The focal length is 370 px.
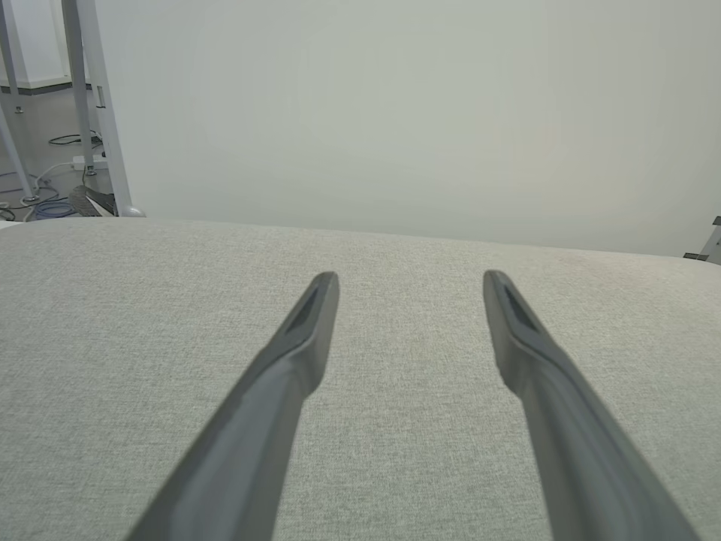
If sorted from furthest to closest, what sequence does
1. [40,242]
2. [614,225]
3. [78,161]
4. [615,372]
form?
[78,161] → [614,225] → [40,242] → [615,372]

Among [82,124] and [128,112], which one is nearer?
[128,112]

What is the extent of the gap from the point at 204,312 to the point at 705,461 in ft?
1.260

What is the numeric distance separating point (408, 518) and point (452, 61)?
601mm

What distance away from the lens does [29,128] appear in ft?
6.350

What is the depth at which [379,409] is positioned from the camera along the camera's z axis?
0.798 ft

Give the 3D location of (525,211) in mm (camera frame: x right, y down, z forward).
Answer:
(326, -117, 694)

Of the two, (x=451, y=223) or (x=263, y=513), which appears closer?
(x=263, y=513)

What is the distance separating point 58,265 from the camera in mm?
353

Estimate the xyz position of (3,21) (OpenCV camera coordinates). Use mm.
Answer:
(-2048, -1423, 2105)

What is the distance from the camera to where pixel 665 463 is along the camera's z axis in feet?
0.733

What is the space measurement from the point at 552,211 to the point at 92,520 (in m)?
0.757

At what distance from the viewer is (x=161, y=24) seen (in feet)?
1.815

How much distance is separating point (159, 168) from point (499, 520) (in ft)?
2.376

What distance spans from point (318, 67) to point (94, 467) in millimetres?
569

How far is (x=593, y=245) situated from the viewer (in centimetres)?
72.8

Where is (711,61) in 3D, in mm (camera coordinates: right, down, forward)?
(587, -351, 526)

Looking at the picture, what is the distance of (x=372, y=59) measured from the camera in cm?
56.4

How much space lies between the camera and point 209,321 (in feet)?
0.980

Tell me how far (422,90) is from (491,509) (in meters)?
0.578

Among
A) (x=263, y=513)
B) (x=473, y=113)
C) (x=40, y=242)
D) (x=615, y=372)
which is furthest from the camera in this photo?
(x=473, y=113)

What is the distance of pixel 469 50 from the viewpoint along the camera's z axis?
1.797 ft

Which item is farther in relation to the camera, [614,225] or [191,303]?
[614,225]
